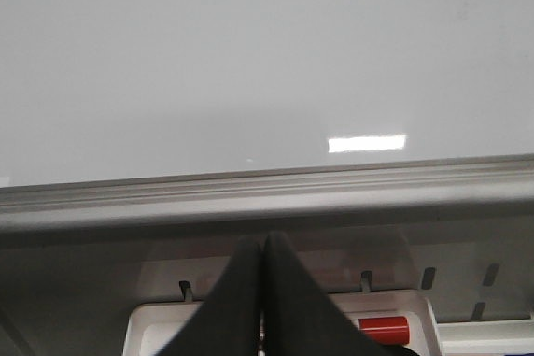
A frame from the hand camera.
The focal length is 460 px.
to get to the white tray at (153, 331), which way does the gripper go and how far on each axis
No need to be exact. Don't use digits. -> Left by seventy-four millimetres / down by one hundred sixty millimetres / forward by one hundred fifty-three millimetres.
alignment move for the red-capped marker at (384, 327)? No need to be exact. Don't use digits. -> Right by eighty-two millimetres / down by one hundred fifty millimetres.
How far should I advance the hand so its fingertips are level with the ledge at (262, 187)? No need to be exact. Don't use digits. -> Eighty-two millimetres.
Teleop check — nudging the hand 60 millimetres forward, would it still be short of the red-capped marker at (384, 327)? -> Yes.
